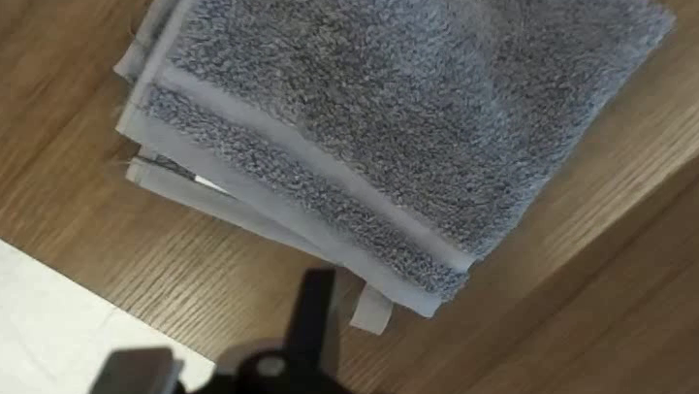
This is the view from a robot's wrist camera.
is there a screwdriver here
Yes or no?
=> No.
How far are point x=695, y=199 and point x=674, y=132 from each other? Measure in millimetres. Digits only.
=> 41
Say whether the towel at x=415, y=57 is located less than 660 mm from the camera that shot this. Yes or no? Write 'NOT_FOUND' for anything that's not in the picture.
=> Yes.
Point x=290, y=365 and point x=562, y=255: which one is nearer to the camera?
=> point x=290, y=365
